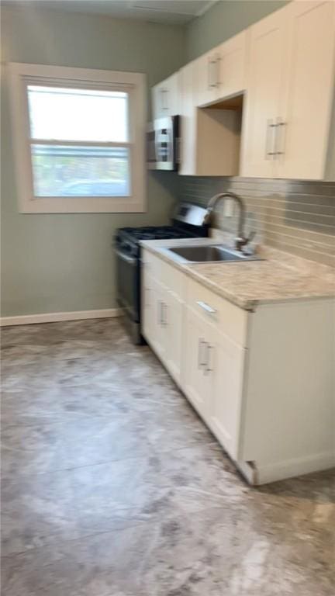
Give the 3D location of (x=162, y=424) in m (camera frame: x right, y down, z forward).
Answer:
(-0.03, 0.73, 2.41)

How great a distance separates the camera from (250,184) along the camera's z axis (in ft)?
9.23

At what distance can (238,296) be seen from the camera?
176 cm

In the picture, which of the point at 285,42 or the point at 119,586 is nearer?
the point at 119,586

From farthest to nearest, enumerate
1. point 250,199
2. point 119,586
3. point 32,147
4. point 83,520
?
point 32,147 > point 250,199 > point 83,520 > point 119,586

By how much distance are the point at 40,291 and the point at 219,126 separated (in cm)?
217

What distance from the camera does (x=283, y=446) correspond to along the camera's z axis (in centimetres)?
196

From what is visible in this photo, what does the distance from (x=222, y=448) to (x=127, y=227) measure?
7.79 feet

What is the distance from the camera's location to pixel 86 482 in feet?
6.37

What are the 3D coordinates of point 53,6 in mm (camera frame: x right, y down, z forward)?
(-894, -2292, 3305)

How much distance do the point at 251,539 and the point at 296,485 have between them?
1.37 feet

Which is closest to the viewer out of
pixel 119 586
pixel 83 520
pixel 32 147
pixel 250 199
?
pixel 119 586

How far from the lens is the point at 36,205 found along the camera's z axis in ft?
12.1

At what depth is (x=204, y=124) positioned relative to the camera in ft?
9.34

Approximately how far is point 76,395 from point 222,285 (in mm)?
1335

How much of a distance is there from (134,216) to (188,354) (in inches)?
76.3

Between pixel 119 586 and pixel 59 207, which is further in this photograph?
pixel 59 207

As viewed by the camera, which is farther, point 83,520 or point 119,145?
point 119,145

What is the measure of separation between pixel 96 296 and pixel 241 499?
2619mm

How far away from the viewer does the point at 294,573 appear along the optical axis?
4.95 feet

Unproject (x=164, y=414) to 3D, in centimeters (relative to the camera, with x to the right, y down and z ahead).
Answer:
(-2, 70, 251)

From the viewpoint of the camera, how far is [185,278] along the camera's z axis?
241 centimetres

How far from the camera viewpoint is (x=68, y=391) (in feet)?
9.05
